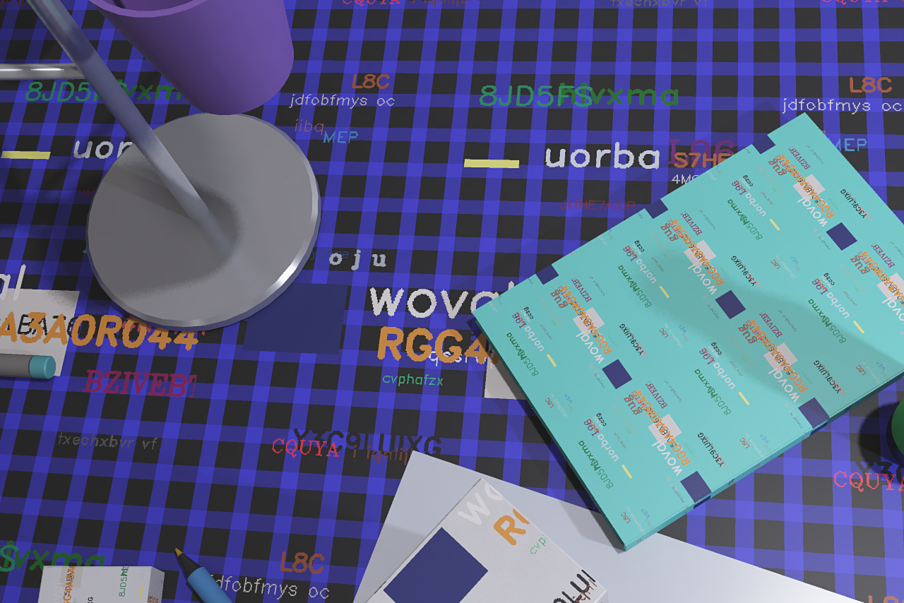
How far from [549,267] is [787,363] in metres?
0.15

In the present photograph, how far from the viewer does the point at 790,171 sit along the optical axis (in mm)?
704

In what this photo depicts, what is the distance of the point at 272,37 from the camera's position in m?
0.50

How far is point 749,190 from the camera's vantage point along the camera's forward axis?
70.3cm

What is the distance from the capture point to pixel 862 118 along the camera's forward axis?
72.9 centimetres

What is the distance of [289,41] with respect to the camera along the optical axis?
52.8 centimetres

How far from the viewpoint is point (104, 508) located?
698 mm

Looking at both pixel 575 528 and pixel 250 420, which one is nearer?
pixel 575 528

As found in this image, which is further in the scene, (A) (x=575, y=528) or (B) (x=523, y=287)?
(B) (x=523, y=287)

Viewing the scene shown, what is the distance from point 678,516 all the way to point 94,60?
0.39m

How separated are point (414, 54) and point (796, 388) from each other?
33.6 centimetres

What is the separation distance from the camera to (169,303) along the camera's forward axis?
0.73 meters

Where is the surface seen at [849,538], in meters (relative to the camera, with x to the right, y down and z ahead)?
(0.215, 0.128, 0.634)

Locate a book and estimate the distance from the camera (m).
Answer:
(710, 328), 0.672 m

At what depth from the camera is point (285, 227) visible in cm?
73.9

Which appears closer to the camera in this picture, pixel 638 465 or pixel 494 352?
pixel 638 465

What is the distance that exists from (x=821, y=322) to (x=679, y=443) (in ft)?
0.35

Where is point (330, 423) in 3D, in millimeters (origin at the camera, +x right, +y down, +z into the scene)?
(-73, 73, 699)
